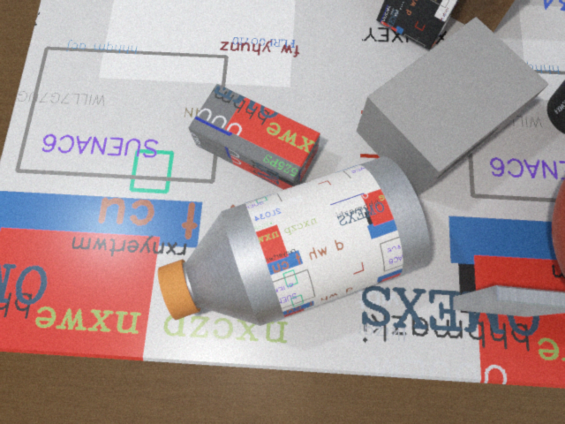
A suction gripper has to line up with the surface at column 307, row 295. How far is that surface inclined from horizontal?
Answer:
58°.
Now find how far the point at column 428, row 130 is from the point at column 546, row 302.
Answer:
107 millimetres.
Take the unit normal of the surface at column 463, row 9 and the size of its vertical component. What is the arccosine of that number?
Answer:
90°.
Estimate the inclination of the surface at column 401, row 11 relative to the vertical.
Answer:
22°.
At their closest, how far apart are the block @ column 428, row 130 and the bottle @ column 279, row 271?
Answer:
17 millimetres.
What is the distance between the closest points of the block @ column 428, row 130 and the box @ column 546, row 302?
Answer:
66 millimetres.
